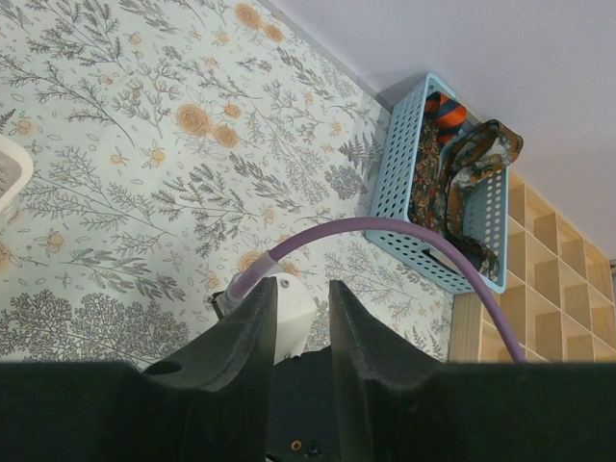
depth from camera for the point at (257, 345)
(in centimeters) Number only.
9.4
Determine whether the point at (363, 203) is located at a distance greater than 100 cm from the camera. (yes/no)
No.
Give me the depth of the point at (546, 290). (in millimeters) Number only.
754
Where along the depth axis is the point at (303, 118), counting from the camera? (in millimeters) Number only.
568
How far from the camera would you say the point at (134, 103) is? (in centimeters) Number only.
43.4
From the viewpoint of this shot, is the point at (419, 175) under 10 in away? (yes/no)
No.
